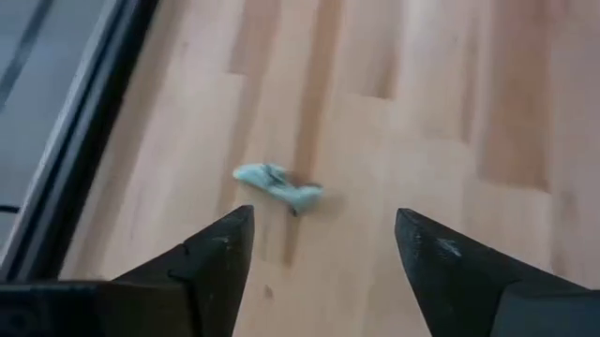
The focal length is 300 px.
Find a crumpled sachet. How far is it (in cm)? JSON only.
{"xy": [277, 183], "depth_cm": 18.9}
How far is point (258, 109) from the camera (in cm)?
20.7
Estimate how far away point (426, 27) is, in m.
0.210
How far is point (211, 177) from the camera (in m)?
0.198
